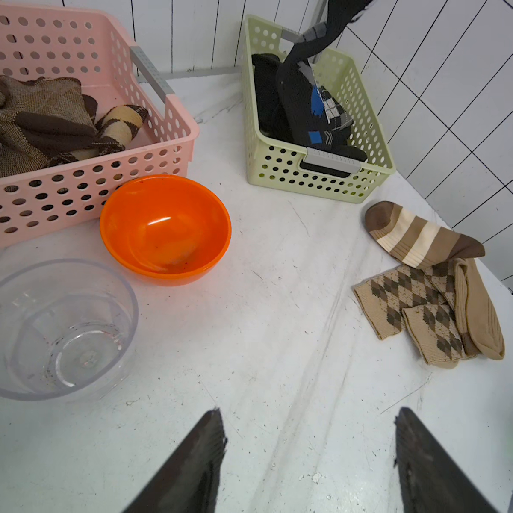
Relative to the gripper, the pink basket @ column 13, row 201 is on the left.
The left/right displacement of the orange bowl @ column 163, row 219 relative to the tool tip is 14.3 centimetres to the left.
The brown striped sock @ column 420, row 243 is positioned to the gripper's right.
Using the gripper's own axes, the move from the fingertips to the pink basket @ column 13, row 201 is 23.1 centimetres to the left, 2.1 centimetres up and 16.4 centimetres forward.
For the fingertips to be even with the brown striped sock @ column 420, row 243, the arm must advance 33.9 centimetres.
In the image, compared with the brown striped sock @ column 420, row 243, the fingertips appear lower.
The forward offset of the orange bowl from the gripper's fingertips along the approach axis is 22.7 centimetres.
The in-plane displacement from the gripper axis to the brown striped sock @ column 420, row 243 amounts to 18.5 centimetres to the right and 9.2 centimetres down.
